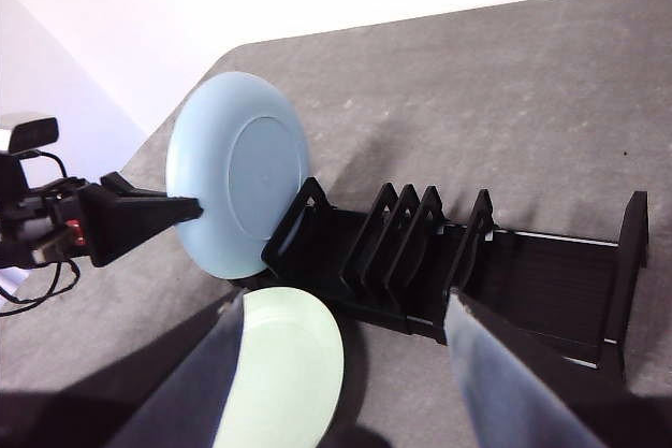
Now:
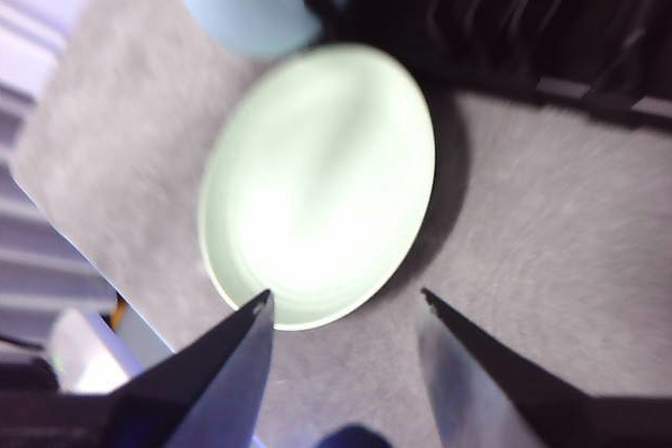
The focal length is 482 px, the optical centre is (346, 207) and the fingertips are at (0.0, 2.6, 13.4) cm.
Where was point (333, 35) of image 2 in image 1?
[274, 281]
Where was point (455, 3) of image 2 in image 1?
[356, 268]
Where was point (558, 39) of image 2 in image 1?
[418, 291]
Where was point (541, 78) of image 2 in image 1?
[407, 316]
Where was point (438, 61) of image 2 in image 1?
[346, 301]
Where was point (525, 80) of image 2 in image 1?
[399, 315]
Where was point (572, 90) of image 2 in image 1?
[426, 321]
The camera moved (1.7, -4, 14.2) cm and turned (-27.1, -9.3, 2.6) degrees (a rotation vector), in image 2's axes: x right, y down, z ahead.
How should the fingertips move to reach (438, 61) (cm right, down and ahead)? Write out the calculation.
Match in image 1: (346, 301)
Lens distortion: small, but there's too little parallax to triangulate reliably
Depth by eye ≈ 30.1 cm
Right of the camera = (x − centre x) × depth ÷ focal length = (438 − 346) × 30.1 ÷ 482 = 5.7 cm
Down from the camera = (y − centre y) × depth ÷ focal length = (61 − 207) × 30.1 ÷ 482 = -9.1 cm
From the fingertips = (right, down, depth) − fingertips = (5.7, -9.1, 30.1) − (0.0, 2.6, 13.4) = (5.7, -11.7, 16.7) cm
Between the fingers? no
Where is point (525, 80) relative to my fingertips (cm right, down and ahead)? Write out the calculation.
Match in image 1: (399, 315)
Lens distortion: small
Without the rotation = (399, 315) rotated by (27.1, 9.3, -2.6) degrees = (482, 77)
Disparity in x = 482 − 525 = -43 px
Pixels from centre = 482 − 346 = 136 px
Depth = (focal length × move right − pixels from centre × move ahead) ÷ disparity = (482 × 1.7 − 136 × 14.2) ÷ (-43) = (819.4 − 1931.2) ÷ (-43) = -1111.8 ÷ (-43) = 25.9 cm
Right of the camera = (x − centre x) × depth ÷ focal length = (525 − 346) × 25.9 ÷ 482 = 9.6 cm
Down from the camera = (y − centre y) × depth ÷ focal length = (80 − 207) × 25.9 ÷ 482 = -6.8 cm
From the fingertips = (right, down, depth) − fingertips = (9.6, -6.8, 25.9) − (0.0, 2.6, 13.4) = (9.6, -9.4, 12.5) cm
Between the fingers? no
